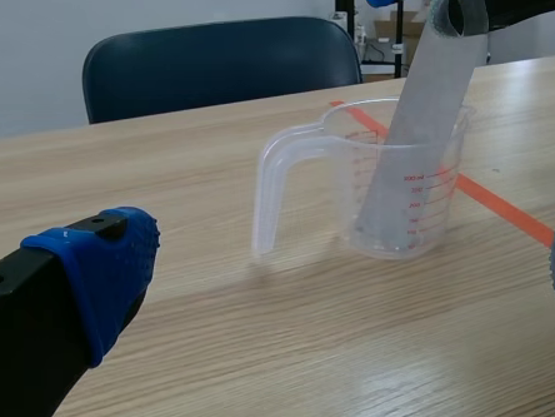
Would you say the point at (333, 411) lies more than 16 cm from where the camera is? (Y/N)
Y

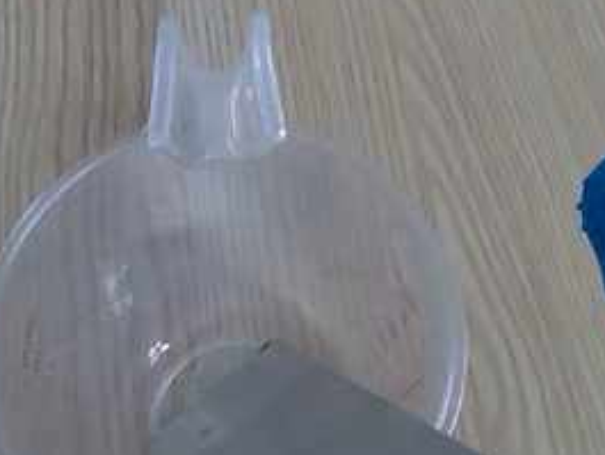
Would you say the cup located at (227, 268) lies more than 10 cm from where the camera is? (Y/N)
Y

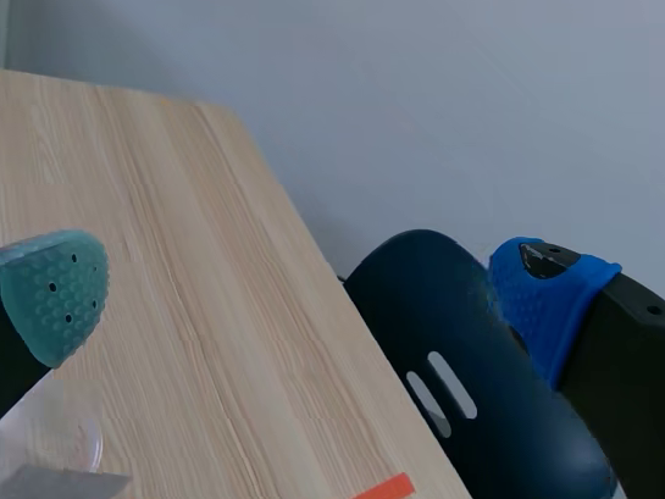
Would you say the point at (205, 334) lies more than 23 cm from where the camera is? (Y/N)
Y

